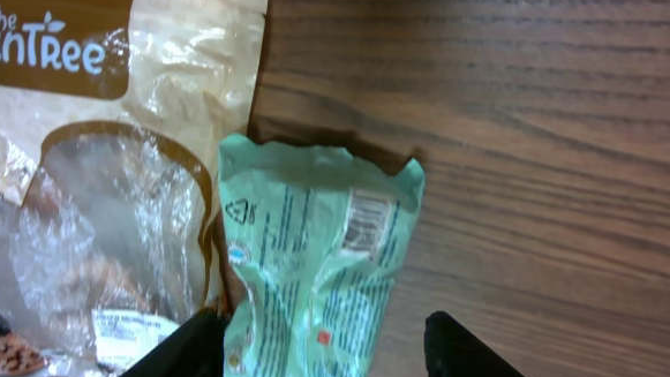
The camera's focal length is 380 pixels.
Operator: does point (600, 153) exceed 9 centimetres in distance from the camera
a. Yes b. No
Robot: a
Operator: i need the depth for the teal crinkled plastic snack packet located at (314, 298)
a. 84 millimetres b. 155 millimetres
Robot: b
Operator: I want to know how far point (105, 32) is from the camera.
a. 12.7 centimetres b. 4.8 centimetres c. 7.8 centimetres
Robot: a
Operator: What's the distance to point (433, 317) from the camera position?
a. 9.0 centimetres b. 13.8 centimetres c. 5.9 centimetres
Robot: a
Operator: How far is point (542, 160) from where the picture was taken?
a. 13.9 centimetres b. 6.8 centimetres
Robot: a
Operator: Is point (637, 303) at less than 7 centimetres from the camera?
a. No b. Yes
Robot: a
